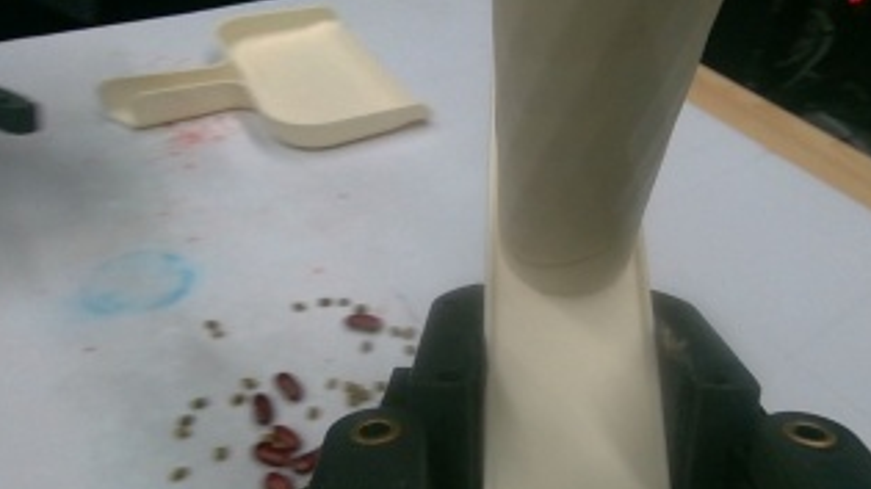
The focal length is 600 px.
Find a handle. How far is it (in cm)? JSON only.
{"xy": [147, 100], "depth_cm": 37.0}
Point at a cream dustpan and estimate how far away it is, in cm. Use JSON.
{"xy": [297, 73], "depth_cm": 43.7}
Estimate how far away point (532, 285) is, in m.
0.101
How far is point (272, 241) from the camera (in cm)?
32.0
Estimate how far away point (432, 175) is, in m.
0.370
